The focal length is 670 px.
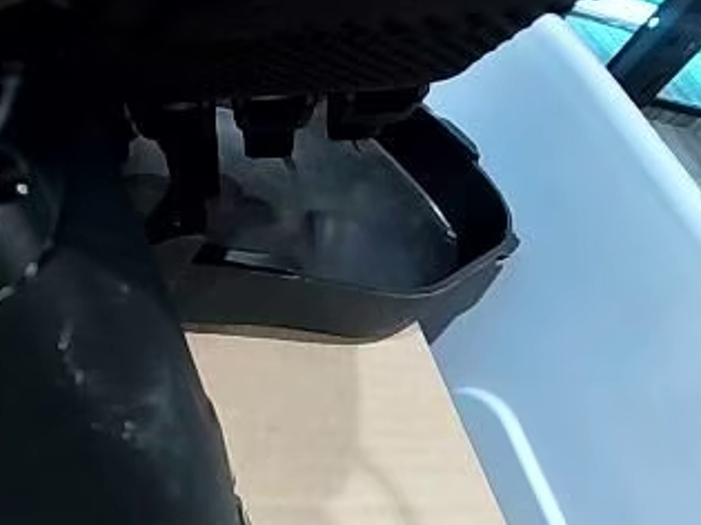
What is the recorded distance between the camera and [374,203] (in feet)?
0.857

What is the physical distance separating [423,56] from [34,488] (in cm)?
5.6

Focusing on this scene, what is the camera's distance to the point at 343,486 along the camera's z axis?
8.09 inches

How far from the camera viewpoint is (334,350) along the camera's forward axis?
0.243 m

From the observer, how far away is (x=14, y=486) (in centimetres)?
6.0

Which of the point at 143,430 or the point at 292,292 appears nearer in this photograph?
the point at 143,430

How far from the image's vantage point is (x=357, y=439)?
0.723 ft

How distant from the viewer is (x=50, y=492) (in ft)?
0.203

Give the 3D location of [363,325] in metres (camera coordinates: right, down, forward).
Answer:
(0.004, 0.023, 0.244)

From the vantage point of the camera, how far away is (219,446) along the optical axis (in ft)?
0.260

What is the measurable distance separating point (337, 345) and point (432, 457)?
1.97 inches

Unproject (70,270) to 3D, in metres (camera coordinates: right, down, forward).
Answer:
(-0.025, 0.000, 0.058)

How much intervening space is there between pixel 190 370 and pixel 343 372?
0.166 m

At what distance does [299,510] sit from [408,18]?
16.2cm

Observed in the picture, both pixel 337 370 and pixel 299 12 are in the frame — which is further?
pixel 337 370

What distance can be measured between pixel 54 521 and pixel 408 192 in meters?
0.229

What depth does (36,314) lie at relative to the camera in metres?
0.056

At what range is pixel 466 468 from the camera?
23.4cm

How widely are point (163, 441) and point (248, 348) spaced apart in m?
0.157

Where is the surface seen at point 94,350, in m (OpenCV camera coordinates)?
(-0.024, 0.008, 0.061)

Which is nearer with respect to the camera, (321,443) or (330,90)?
(330,90)
